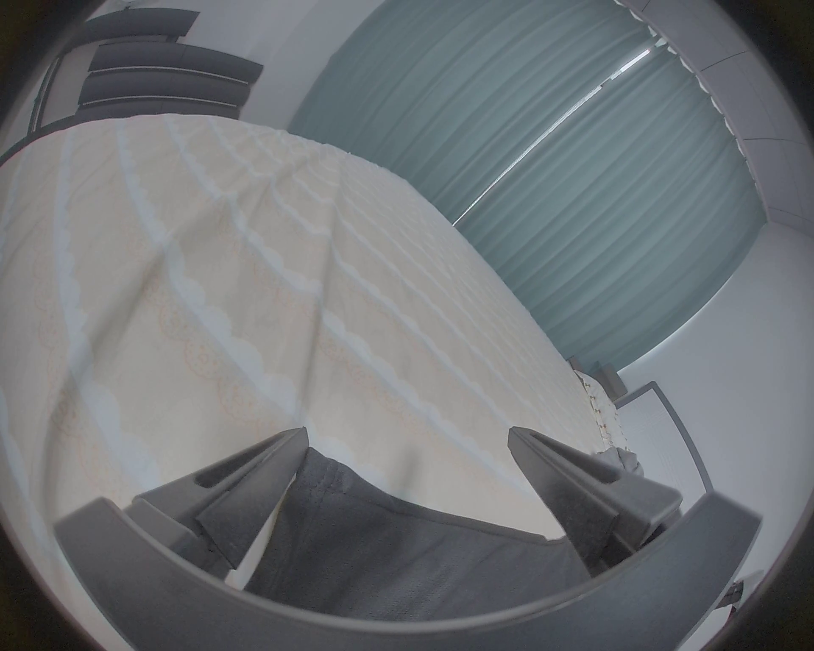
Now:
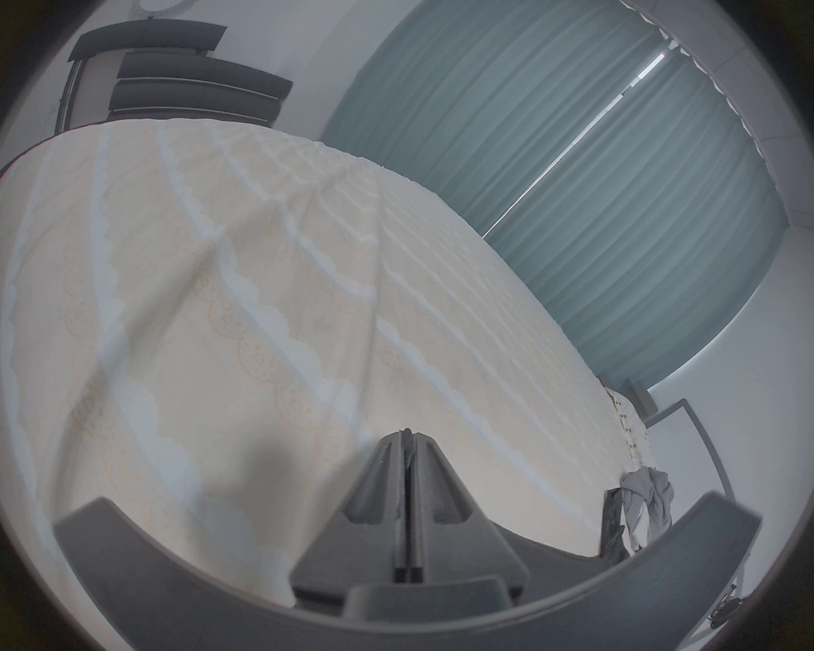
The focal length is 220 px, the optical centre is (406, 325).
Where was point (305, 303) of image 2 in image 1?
[250, 301]
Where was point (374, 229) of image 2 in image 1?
[328, 221]
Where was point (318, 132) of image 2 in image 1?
[288, 117]
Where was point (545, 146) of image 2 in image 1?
[518, 134]
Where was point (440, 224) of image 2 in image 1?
[405, 212]
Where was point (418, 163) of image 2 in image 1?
[389, 149]
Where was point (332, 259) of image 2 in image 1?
[280, 254]
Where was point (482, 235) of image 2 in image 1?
[453, 221]
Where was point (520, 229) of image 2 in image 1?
[491, 216]
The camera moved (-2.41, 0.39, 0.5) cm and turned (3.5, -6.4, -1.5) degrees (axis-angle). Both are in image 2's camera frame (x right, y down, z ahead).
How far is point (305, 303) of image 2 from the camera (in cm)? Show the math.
Same point in image 1: (250, 301)
Lens distortion: too large to triangulate
Depth: about 13.7 cm
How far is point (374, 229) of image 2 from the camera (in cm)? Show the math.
Same point in image 1: (328, 221)
Lens distortion: too large to triangulate
Depth: about 26.2 cm
